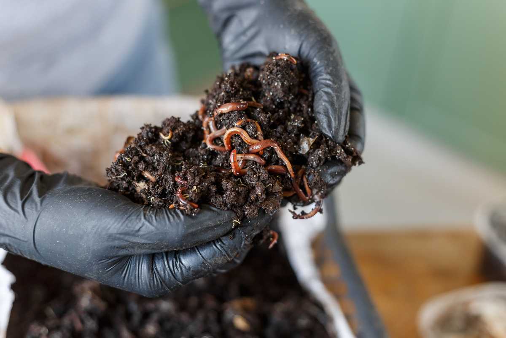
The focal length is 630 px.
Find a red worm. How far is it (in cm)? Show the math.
Pixel: (235, 107)
Opposite edges: (214, 110), (260, 104)
Size in pixels = √((260 - 214)² + (110 - 104)²) = 46 px
Physical size ≈ 2.7 cm
Depth = focal length · physical size / size in pixels = 630 · 2.7 / 46 = 37.0 cm
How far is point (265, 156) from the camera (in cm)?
36.5
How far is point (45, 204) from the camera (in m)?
0.364
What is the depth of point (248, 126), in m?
0.366
